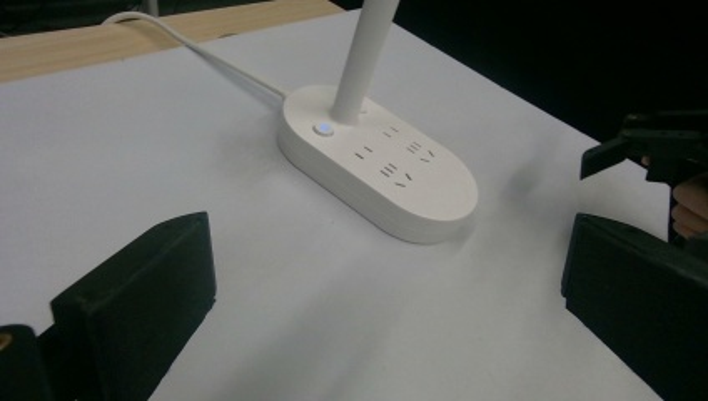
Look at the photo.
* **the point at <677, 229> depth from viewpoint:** 12.5 inches
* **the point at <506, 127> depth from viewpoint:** 17.4 inches
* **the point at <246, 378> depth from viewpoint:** 7.2 inches
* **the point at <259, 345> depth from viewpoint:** 7.7 inches
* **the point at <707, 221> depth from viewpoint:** 11.5 inches
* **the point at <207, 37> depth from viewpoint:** 17.1 inches
